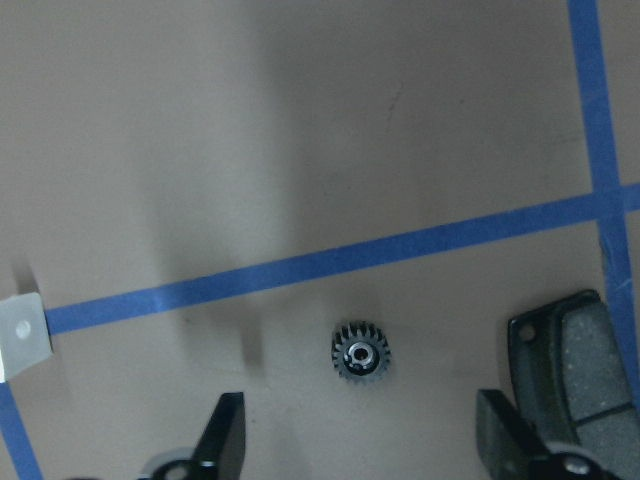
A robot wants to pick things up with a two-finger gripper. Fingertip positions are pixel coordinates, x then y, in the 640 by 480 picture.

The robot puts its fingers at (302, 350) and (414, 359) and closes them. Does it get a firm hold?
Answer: Yes

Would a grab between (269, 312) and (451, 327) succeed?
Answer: No

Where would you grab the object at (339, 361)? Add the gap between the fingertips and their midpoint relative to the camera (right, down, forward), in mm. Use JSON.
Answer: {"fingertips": [[303, 364], [416, 341]], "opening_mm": 44, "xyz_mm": [14, 42, 177]}

